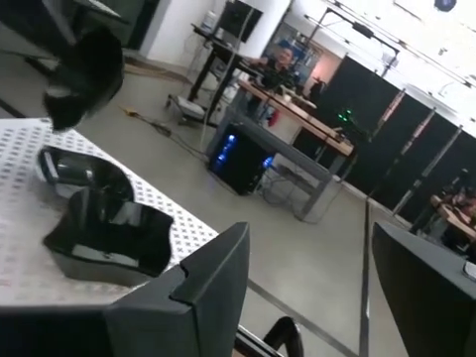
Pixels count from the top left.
Tell me the horizontal and vertical moves to align the end effector with the rounded wavy-edged black dish at (106,243). (in cm) No need to be exact. 17 left, 9 down
Depth estimate for the rounded wavy-edged black dish at (106,243), please. (in cm) No need to be exact. 28
